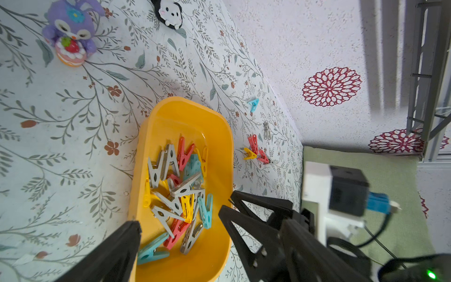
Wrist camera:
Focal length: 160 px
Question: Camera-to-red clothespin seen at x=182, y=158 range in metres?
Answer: Approximately 0.275 meters.

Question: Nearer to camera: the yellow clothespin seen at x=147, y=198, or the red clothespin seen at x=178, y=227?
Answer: The yellow clothespin, by the look of it.

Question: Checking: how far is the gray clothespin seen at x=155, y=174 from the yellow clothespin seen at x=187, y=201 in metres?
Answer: About 0.064 meters.

